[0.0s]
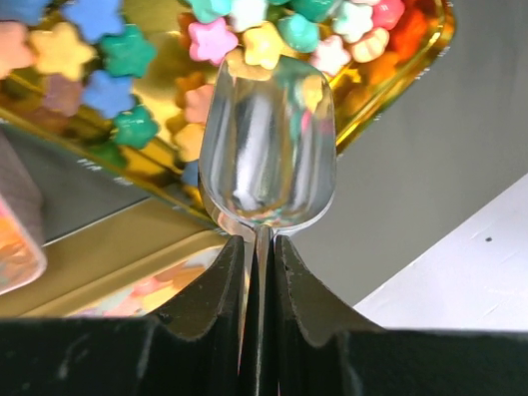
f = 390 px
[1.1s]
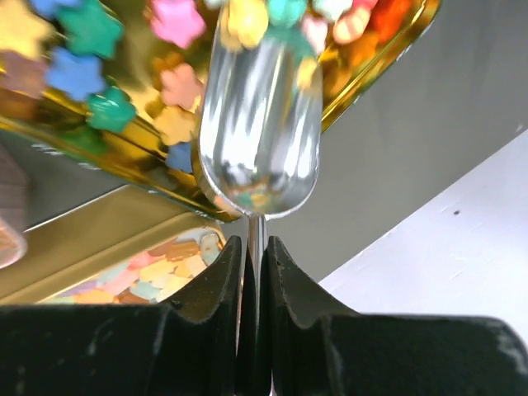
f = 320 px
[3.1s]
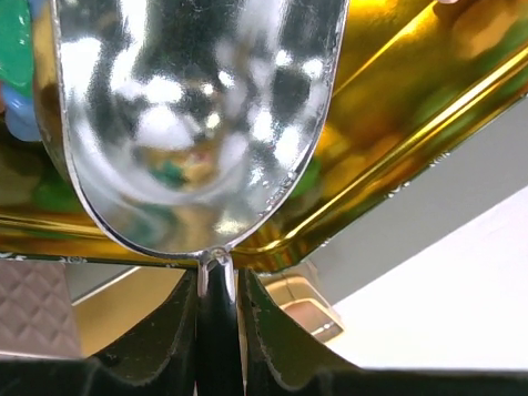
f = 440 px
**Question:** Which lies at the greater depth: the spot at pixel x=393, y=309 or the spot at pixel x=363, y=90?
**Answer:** The spot at pixel x=393, y=309.

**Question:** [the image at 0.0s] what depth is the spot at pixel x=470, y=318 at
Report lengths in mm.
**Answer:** Approx. 449mm.

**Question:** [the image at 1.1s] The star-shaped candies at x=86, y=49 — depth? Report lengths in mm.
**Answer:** Approx. 139mm.

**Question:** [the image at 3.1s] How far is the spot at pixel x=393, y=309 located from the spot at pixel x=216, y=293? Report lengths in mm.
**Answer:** Approx. 430mm.

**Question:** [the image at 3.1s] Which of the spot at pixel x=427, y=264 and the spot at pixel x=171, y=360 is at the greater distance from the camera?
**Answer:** The spot at pixel x=427, y=264.

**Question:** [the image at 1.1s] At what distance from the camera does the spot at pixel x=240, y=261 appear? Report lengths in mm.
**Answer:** Approx. 112mm.

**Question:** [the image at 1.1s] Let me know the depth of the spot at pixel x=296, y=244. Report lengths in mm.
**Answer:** Approx. 357mm.

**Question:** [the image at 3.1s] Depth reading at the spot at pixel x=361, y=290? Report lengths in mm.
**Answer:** Approx. 523mm.

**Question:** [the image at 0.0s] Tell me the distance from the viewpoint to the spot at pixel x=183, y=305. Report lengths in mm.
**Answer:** Approx. 84mm.

